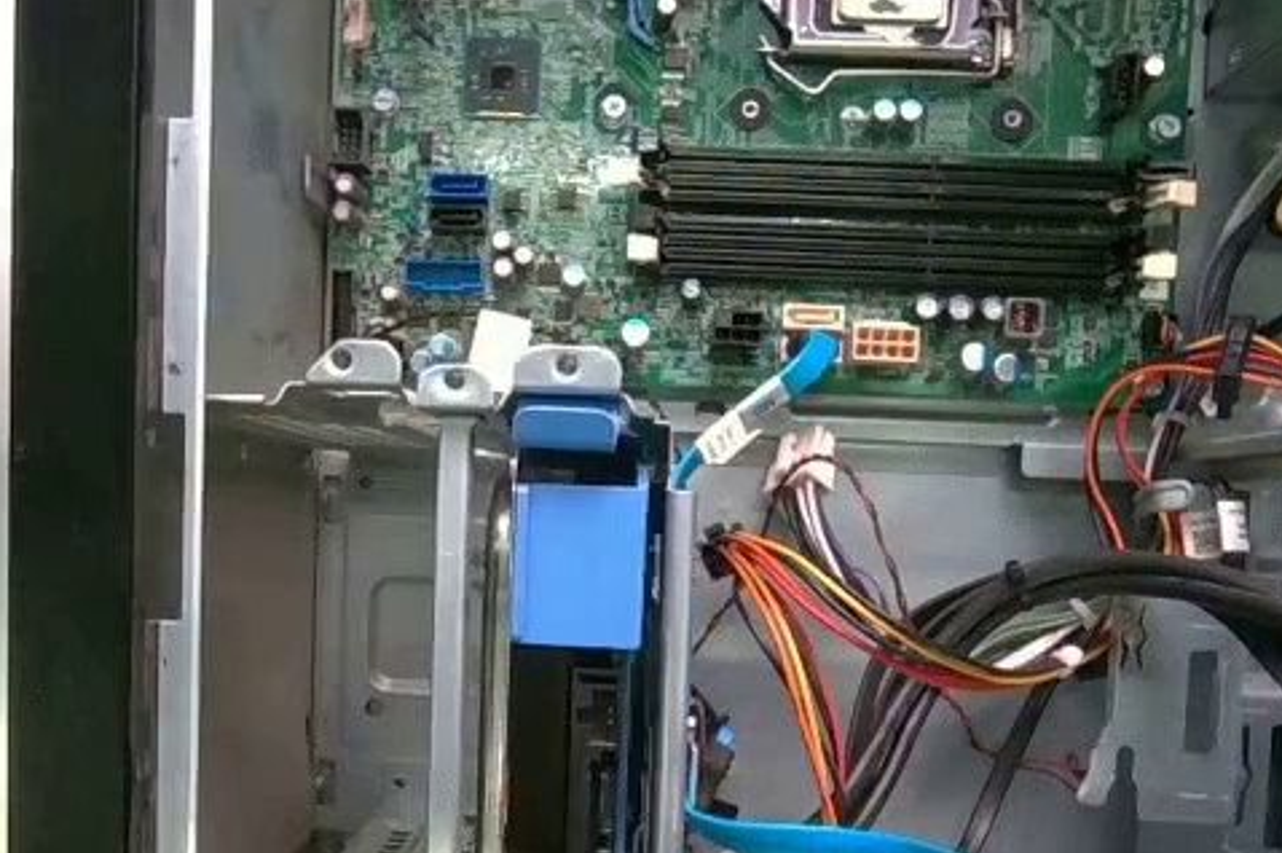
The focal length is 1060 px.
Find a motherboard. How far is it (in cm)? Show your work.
Pixel: (687, 140)
Endpoints: (331, 159), (1186, 159)
Size in pixels = 1186 − 331 = 855 px
Physical size ≈ 25.0 cm
Depth = focal length × physical size ÷ size in pixels = 1060 × 25.0 ÷ 855 = 31.0 cm
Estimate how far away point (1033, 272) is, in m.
0.30
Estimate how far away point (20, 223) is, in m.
0.16
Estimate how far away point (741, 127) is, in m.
0.31
